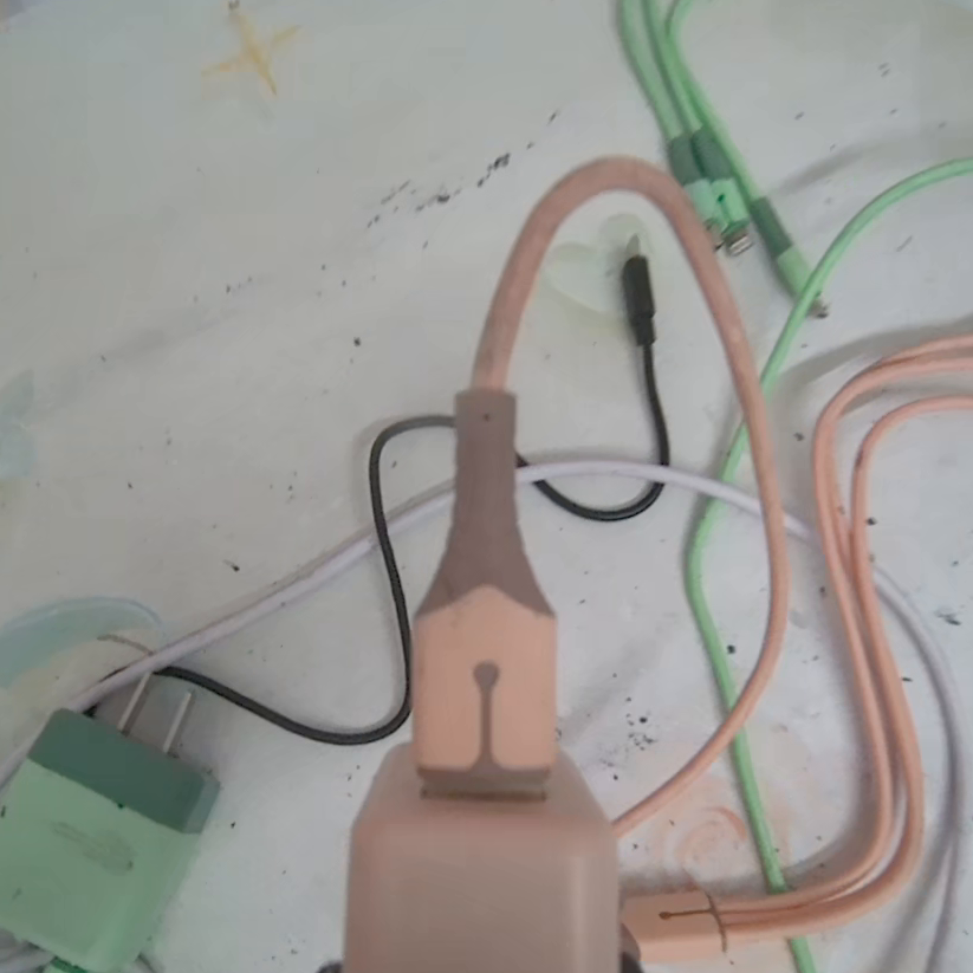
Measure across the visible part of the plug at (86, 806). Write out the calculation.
Real size ≈ 4.4 cm
Edges: (17, 770), (189, 860)
Apparent size = √((189 - 17)² + (860 - 770)²) = 194 px
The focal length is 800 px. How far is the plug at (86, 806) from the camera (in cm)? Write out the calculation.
Distance from the camera = focal length · real size / apparent size = 800 · 4.4 / 194 = 18.1 cm
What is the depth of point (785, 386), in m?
0.229
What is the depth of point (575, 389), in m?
0.231
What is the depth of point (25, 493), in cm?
23.2
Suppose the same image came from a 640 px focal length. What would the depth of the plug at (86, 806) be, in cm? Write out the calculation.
Distance from the camera = focal length · real size / apparent size = 640 · 4.4 / 194 = 14.5 cm
